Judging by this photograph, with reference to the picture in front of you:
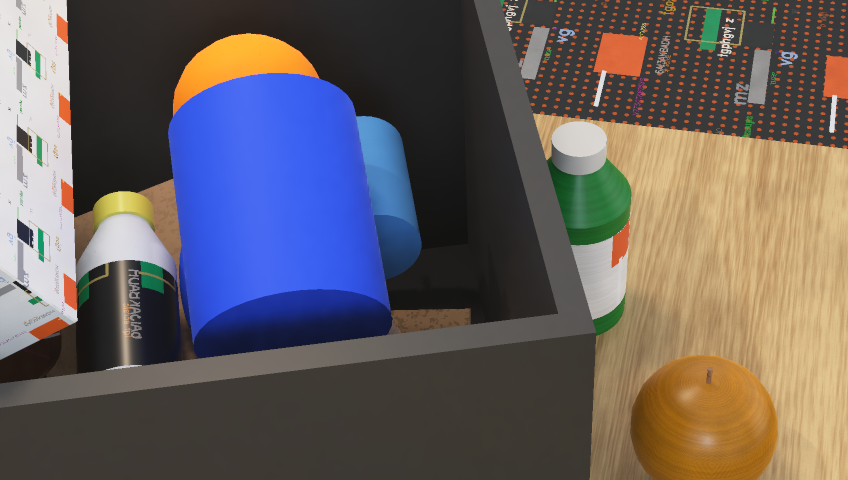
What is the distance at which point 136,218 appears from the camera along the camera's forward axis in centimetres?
81.8

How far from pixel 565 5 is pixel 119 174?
1.784m

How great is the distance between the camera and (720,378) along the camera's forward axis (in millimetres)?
857

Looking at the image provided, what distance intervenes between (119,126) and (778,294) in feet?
1.303

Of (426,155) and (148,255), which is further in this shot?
(426,155)

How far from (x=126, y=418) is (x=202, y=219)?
100 millimetres

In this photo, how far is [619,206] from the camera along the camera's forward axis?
922 millimetres

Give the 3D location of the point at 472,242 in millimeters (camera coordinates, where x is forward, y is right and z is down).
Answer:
(1006, 29, 2)

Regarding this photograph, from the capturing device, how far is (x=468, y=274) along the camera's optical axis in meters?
1.015

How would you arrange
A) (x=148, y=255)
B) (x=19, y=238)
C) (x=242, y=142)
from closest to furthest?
1. (x=19, y=238)
2. (x=242, y=142)
3. (x=148, y=255)

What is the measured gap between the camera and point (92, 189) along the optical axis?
0.965m

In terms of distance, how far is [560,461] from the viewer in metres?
0.732

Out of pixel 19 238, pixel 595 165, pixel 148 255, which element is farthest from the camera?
pixel 595 165

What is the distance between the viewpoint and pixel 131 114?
3.058ft

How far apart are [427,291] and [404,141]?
95 millimetres

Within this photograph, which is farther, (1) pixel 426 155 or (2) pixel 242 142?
(1) pixel 426 155

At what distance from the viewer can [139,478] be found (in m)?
0.702

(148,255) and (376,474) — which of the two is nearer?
(376,474)

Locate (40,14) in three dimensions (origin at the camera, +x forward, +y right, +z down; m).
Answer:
(0.785, -0.179, -0.106)

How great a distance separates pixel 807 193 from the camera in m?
1.060

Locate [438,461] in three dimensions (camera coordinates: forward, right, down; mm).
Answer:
(721, 6, 95)

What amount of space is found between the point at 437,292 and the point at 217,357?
1.117 feet

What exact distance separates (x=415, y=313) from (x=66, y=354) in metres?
0.200
